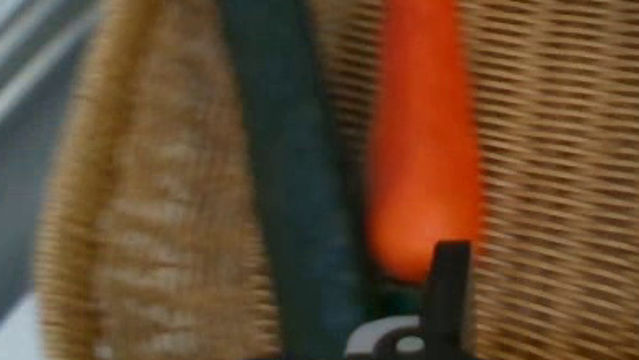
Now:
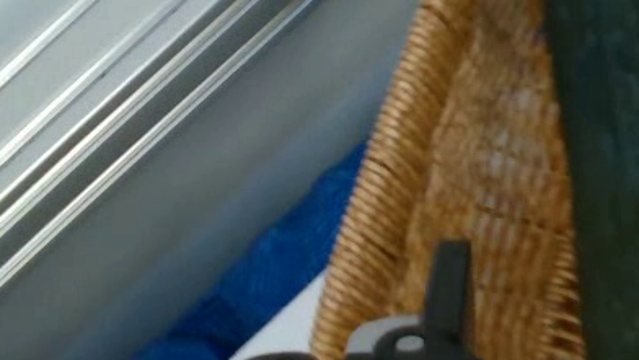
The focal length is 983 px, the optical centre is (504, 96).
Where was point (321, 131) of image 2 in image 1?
hidden
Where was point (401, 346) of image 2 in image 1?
on the gripper
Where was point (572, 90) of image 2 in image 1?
[224, 33]
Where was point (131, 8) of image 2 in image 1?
out of view
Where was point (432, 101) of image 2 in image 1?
[125, 55]
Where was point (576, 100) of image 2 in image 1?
[227, 40]
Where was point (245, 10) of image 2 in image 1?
[20, 28]
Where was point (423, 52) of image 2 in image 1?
[112, 17]
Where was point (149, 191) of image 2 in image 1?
out of view
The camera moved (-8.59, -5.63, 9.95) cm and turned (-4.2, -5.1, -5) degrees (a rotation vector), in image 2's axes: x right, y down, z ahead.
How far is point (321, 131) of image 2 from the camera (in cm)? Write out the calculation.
Same point in image 1: hidden, so can't triangulate
Estimated depth: about 58.1 cm
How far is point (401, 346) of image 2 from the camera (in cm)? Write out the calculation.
Same point in image 1: it moves with the camera, so can't triangulate
Estimated depth: about 12.9 cm
